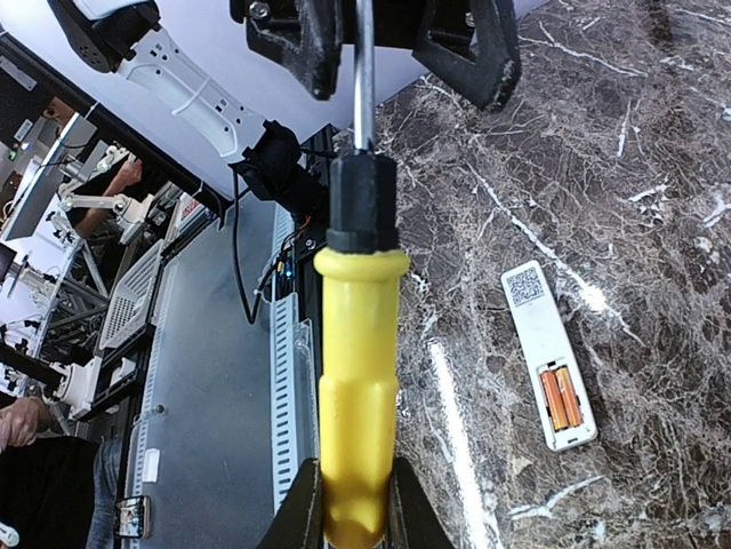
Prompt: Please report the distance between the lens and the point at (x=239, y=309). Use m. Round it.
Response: 0.57 metres

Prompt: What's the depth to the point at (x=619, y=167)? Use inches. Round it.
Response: 12 inches

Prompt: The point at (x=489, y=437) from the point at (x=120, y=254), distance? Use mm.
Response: 4245 millimetres

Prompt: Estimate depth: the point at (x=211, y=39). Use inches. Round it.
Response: 22 inches

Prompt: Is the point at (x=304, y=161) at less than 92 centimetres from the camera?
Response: Yes

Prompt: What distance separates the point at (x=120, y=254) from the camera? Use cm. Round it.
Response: 363 centimetres

